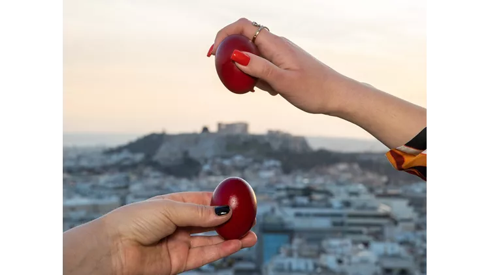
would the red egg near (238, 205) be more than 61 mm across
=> No
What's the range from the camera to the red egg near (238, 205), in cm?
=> Roughly 75.5 cm from the viewpoint.
